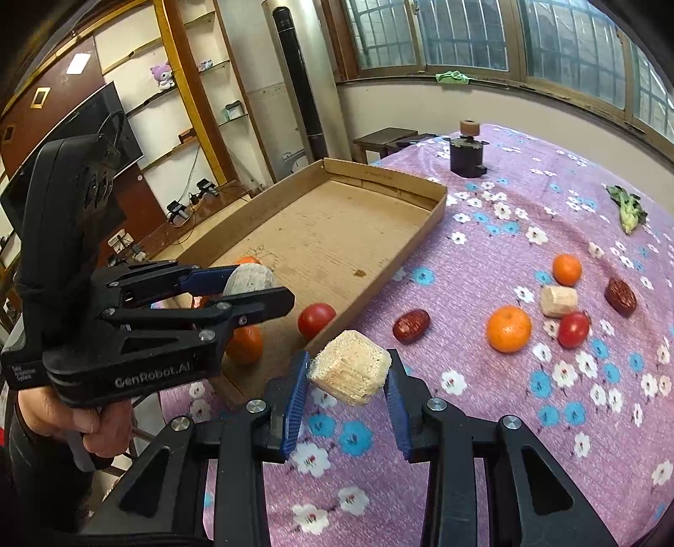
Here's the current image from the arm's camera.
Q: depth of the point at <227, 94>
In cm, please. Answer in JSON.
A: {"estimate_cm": 137}
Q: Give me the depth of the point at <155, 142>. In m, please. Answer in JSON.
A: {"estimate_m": 1.27}
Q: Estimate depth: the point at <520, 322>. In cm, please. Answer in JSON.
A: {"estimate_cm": 15}
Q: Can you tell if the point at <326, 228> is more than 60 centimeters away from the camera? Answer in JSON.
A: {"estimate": false}
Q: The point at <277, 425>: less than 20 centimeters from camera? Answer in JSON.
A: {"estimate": true}
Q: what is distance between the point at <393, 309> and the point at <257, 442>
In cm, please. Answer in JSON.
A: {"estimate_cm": 17}
